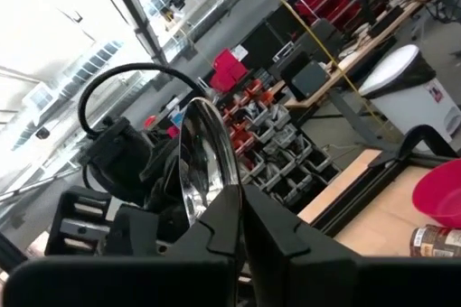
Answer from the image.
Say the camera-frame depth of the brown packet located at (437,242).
39.2 cm

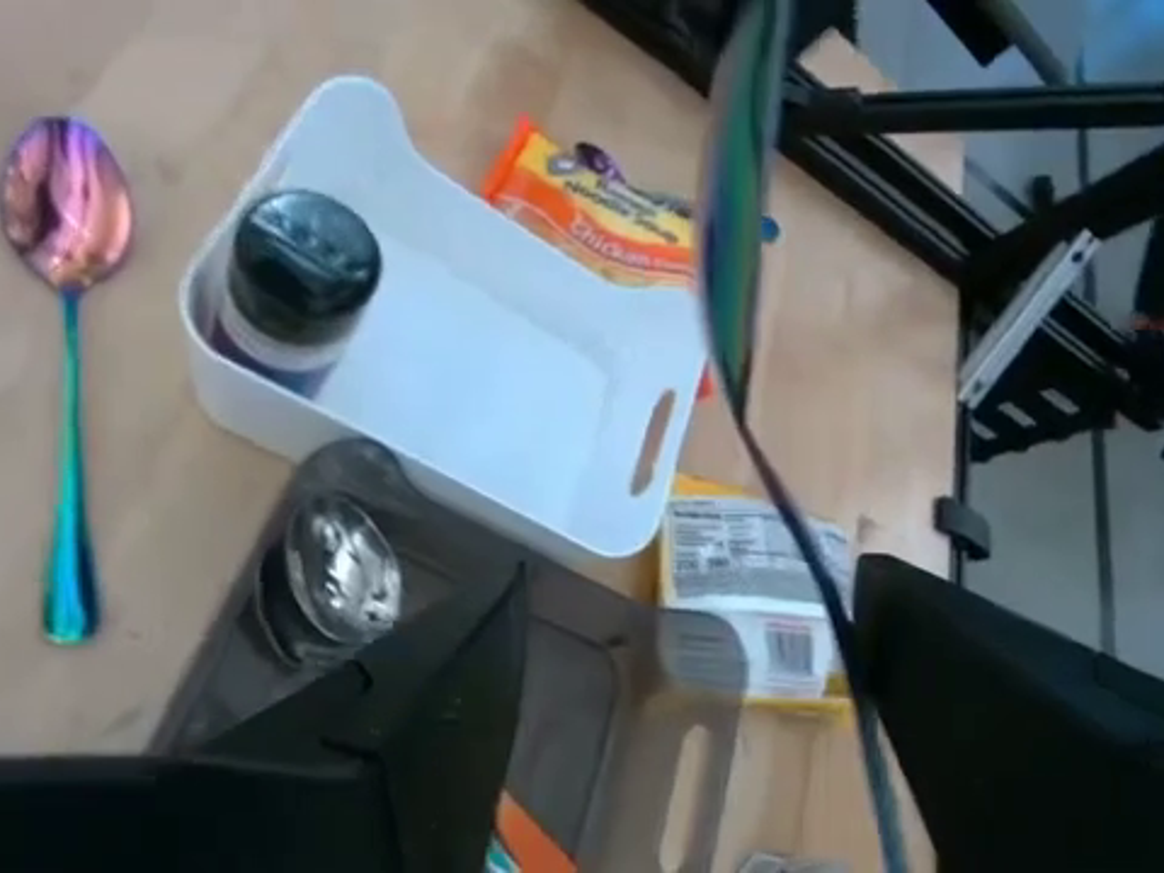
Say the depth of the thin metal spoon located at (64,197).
29.7 cm

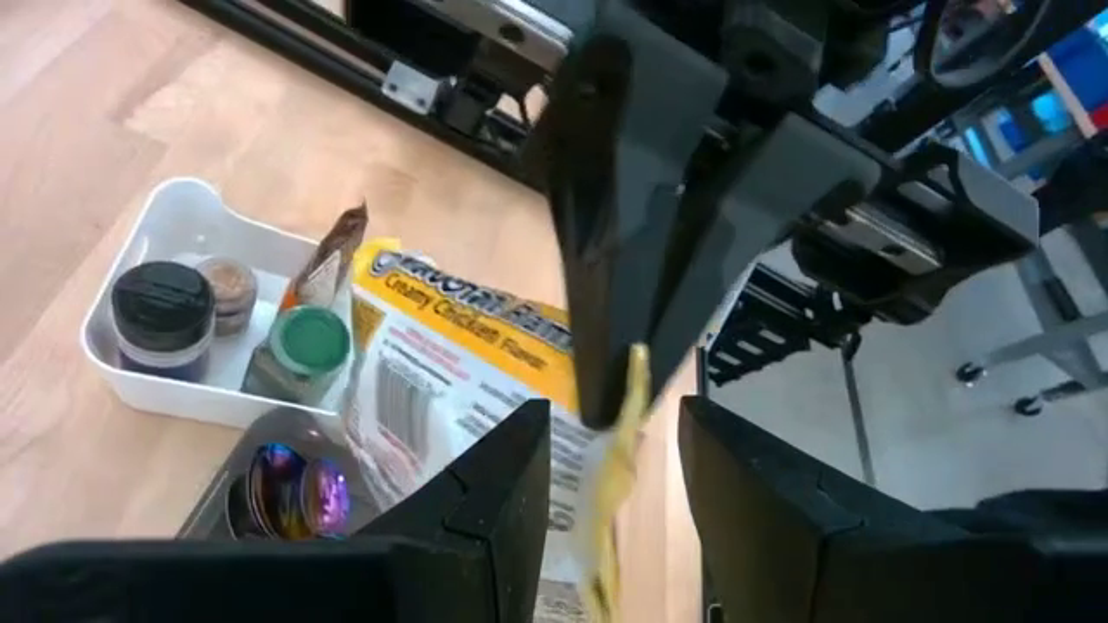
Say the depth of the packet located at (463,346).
14.9 cm

